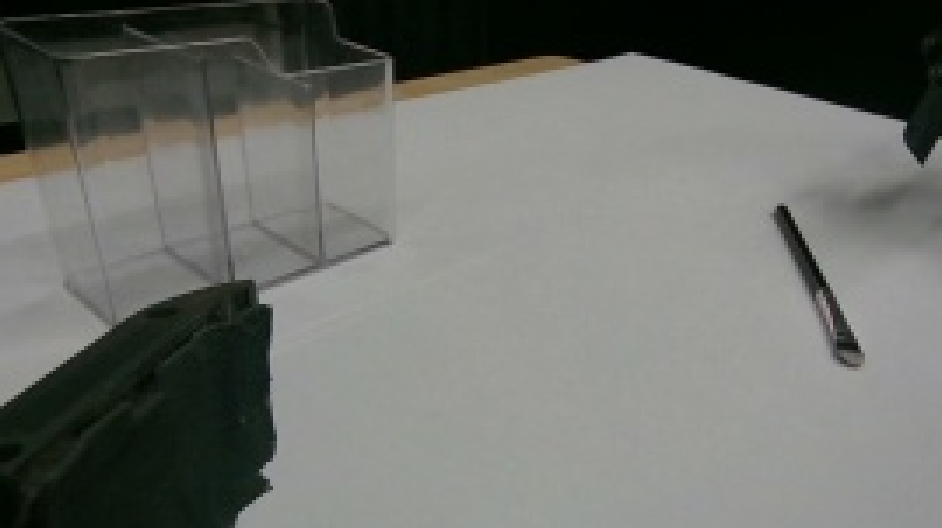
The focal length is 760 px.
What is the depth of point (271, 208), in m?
0.303
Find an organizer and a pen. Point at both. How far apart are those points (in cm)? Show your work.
Organizer: at (208, 113), depth ≈ 25.7 cm
Pen: at (845, 347), depth ≈ 30.8 cm
Offset across the image ≈ 24.9 cm
Depth offset = 30.8 - 25.7 = 5.1 cm
Total distance = sqrt(offset across the image^2 + depth offset^2) = sqrt(24.9^2 + 5.1^2) = 25.4 cm
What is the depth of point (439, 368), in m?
0.278
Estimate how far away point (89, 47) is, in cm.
28.4
